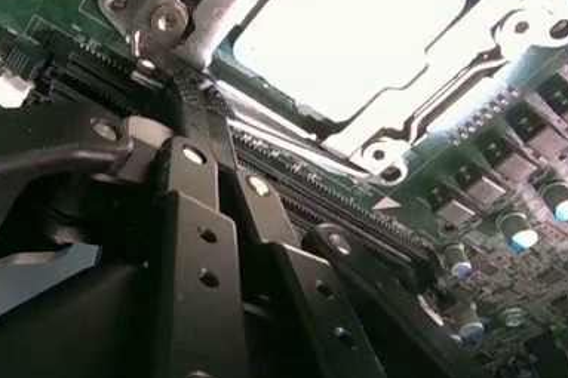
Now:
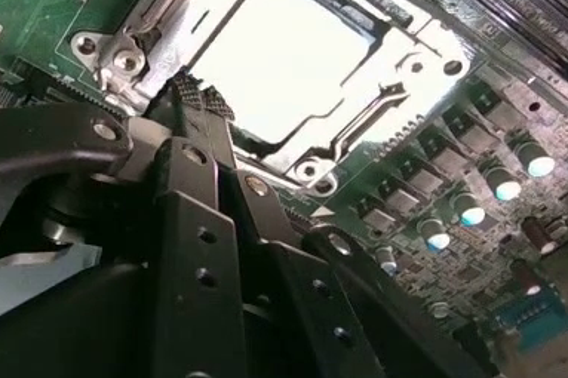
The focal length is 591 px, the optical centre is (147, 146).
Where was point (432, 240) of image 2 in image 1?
[517, 238]
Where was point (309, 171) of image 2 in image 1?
[378, 155]
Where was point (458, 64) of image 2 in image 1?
out of view
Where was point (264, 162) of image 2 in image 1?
[325, 144]
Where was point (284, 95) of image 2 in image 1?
[356, 62]
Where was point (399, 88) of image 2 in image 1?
[495, 54]
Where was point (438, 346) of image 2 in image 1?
on the gripper
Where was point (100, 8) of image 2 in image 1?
out of view
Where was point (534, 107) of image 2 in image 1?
out of view
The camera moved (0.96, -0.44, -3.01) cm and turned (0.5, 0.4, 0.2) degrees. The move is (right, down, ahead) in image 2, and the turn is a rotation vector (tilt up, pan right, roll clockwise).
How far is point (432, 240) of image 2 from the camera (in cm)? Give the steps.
Same point in image 1: (517, 238)
Lens distortion: small
Without the rotation = (517, 238) rotated by (-0.5, -0.4, -0.2) degrees = (512, 242)
Shift in x = 512 − 432 = 80 px
Pixels from centre = 512 − 147 = 365 px
Depth = (focal length × move right − pixels from centre × move ahead) ÷ shift = (591 × 0.96 − 365 × (-3.01)) ÷ 80 = (567.36 − (-1098.65)) ÷ 80 = 1666.01 ÷ 80 = 20.8 cm
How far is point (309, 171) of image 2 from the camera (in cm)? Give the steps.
Same point in image 1: (378, 155)
Lens distortion: small
Without the rotation = (378, 155) rotated by (-0.5, -0.4, -0.2) degrees = (373, 159)
Shift in x = 373 − 309 = 64 px
Pixels from centre = 373 − 147 = 226 px
Depth = (focal length × move right − pixels from centre × move ahead) ÷ shift = (591 × 0.96 − 226 × (-3.01)) ÷ 64 = (567.36 − (-680.26)) ÷ 64 = 1247.62 ÷ 64 = 19.5 cm
